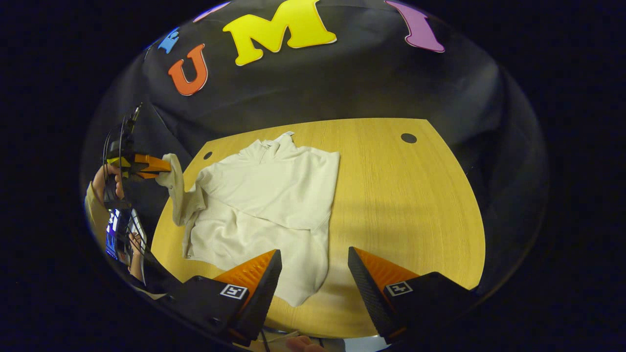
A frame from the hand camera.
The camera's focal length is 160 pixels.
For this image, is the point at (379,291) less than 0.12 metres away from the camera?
Yes.
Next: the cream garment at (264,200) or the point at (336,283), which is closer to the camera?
The point at (336,283) is closer to the camera.
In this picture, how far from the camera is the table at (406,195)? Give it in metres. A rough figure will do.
Looks like 0.32 metres.
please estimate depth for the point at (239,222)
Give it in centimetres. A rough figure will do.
Approximately 35 centimetres.
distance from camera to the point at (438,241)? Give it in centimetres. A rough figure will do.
Estimated at 22 centimetres.
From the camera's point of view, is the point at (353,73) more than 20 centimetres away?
Yes.
